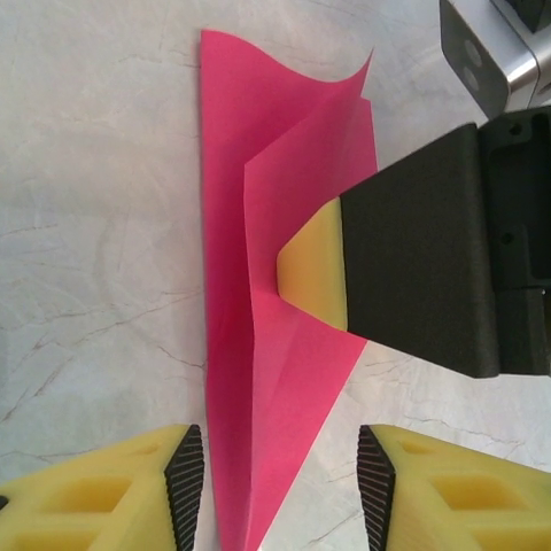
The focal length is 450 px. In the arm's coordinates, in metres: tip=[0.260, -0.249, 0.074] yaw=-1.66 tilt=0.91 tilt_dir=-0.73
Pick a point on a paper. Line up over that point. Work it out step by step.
Paper: pixel (258, 230)
Going straight down, the gripper lands at: (163, 427)
Offset right in the image ≈ 0.028 m
Offset up in the image ≈ 0.066 m
Image right, in the arm's axes = (cos(yaw), sin(yaw)) = (cos(-1.66), sin(-1.66)) = (-0.089, -0.996)
Image up, in the arm's axes = (-sin(yaw), cos(yaw)) = (0.996, -0.089)
Move = offset right × image right + offset up × image up = 0.028 × (-0.089, -0.996) + 0.066 × (0.996, -0.089) = (0.063, -0.034) m
Goal = tip + move = (0.260, -0.249) + (0.063, -0.034) = (0.323, -0.283) m
Distance to move = √(0.063² + (-0.034)²) = 0.072 m
Already lined up (within 0.02 m)? 0.072 ≥ 0.02, so no
